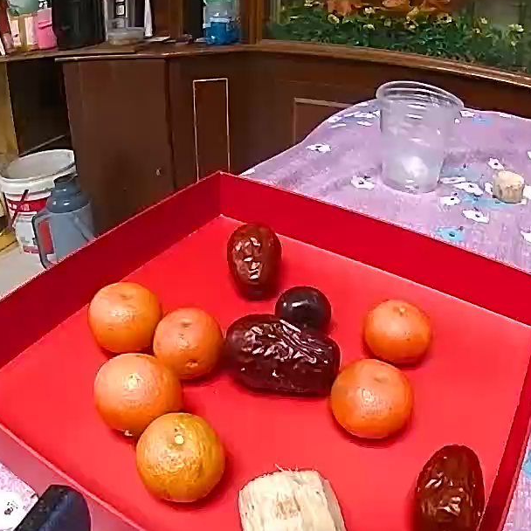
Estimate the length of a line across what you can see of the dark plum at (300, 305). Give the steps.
Real span ~ 2.8 cm
Edge pixels: (279, 296), (331, 318)
Span in the image = sqrt((331 - 279)**2 + (318 - 296)**2) = 56 px
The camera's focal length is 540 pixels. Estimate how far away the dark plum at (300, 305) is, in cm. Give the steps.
Depth = focal length * real span / span in the image = 540 * 2.8 / 56 = 27.0 cm
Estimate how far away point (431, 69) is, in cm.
123.3
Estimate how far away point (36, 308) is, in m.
0.25
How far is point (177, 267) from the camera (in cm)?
31.9
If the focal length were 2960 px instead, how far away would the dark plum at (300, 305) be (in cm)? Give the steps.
Depth = focal length * real span / span in the image = 2960 * 2.8 / 56 = 148.0 cm
